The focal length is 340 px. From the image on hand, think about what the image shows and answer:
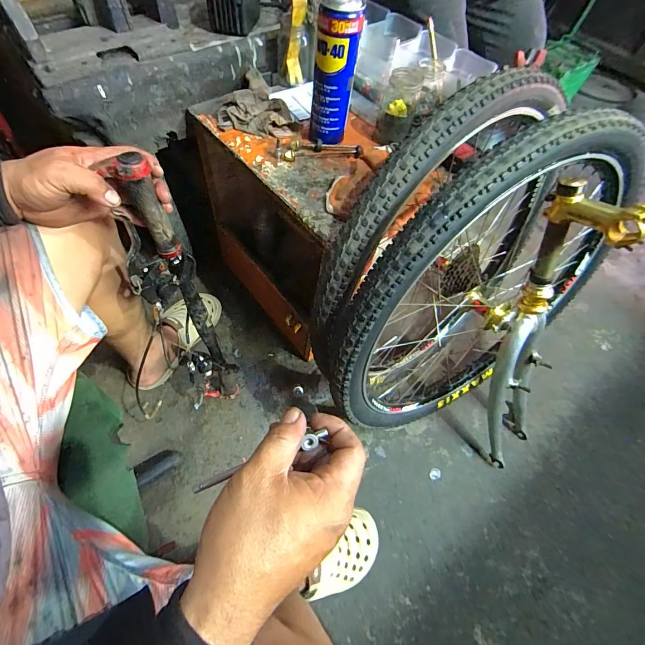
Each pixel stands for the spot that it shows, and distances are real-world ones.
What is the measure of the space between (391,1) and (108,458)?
981mm

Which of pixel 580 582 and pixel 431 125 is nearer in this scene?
pixel 431 125

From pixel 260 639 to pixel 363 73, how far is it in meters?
0.84

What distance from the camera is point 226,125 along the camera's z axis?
590 millimetres

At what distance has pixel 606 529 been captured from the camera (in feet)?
2.68

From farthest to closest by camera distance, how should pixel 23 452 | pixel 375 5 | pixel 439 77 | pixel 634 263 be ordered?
pixel 634 263 → pixel 375 5 → pixel 439 77 → pixel 23 452

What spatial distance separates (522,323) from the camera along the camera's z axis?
62.0cm

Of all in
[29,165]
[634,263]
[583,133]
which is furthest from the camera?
[634,263]

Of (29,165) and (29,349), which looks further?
(29,349)

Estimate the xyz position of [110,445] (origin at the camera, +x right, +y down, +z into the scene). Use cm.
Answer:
(-31.6, 18.0, 49.2)

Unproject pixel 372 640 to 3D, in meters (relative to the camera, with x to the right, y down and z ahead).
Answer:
(0.090, 0.594, 0.684)

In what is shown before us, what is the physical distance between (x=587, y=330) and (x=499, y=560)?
69.2cm

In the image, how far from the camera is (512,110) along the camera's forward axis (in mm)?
490

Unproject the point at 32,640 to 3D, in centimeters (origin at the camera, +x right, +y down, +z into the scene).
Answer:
(-22.6, 24.5, 26.4)

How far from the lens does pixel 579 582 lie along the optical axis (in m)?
0.75

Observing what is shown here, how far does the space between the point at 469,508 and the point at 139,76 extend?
42.57 inches

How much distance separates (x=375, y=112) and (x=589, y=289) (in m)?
0.94

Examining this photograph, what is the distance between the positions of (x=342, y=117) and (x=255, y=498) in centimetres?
57.8

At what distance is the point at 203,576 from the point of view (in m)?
0.20

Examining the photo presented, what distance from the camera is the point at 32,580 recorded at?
0.29m

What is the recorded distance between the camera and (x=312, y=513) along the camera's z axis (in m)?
0.22

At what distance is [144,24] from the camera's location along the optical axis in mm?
535

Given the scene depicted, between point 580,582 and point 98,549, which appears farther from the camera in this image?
point 580,582
